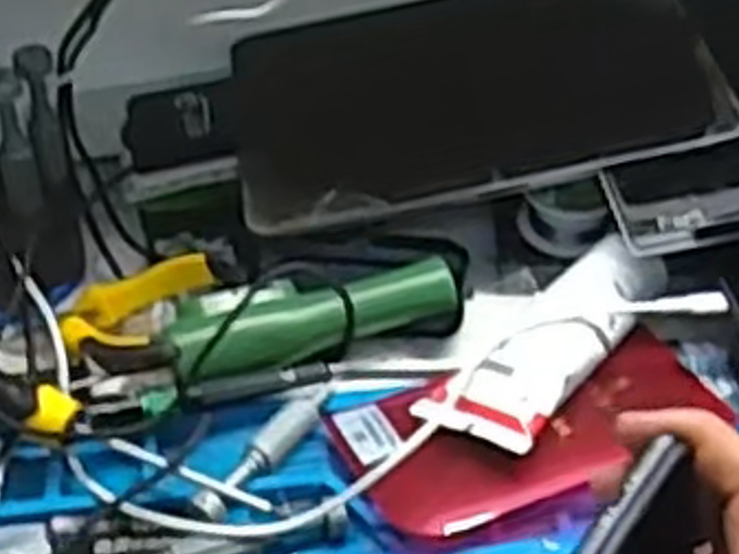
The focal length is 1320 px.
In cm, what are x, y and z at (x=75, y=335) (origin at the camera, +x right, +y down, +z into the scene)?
(-13.4, 2.7, 61.5)

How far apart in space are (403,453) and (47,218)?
8.51 inches

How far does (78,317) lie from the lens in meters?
0.623

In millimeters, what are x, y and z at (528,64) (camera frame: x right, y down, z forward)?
(86, -115, 707)

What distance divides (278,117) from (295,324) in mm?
156

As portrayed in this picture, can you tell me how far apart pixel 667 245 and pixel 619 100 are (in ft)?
0.348

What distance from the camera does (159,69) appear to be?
29.02 inches

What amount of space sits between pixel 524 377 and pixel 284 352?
0.363 ft

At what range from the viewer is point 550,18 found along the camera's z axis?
28.70 inches

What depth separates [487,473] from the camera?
0.558 m

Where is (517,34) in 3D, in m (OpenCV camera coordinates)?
(0.083, -0.135, 0.727)

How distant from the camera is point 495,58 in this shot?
2.354 feet

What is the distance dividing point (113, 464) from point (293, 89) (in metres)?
0.247

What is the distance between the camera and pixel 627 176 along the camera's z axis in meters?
0.618

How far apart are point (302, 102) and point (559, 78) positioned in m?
0.139

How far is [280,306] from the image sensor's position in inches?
23.92

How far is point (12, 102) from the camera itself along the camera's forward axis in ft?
1.969

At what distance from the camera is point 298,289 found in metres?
0.619
